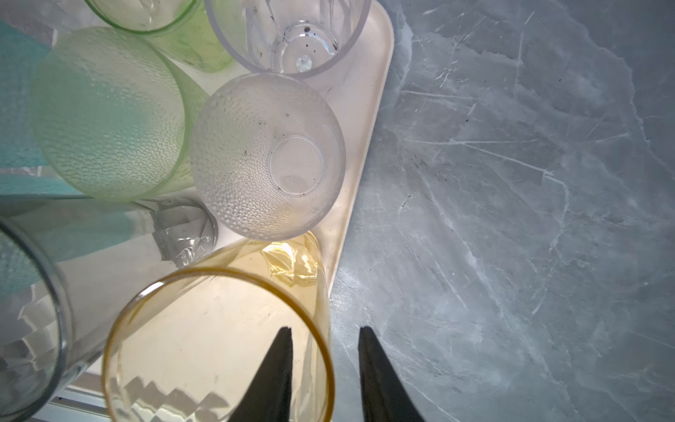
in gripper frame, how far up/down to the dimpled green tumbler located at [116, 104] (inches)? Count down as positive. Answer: -3.0
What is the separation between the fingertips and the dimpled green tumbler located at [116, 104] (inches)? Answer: 5.5
